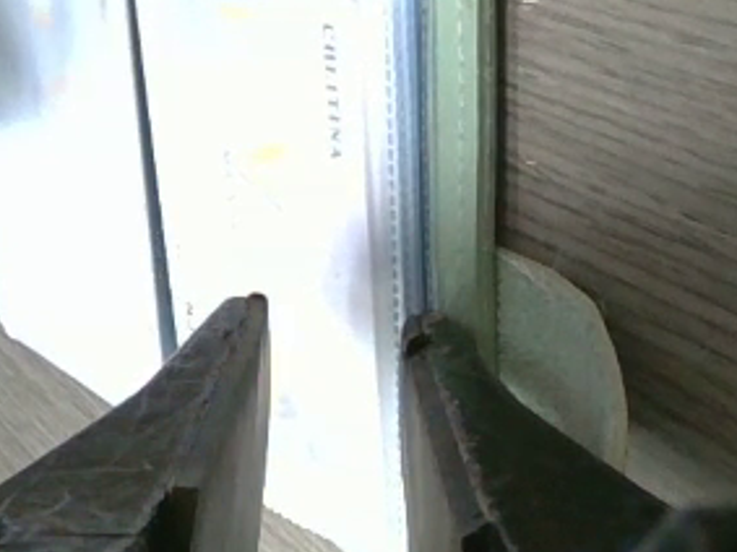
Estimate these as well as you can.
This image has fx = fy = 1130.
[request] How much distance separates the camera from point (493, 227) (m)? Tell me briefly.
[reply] About 0.140 m.
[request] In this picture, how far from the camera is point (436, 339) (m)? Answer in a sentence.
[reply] The camera is 0.131 m from point (436, 339).
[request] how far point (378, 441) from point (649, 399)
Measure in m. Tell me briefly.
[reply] Close to 0.046 m.
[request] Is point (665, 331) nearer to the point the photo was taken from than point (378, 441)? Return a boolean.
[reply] True
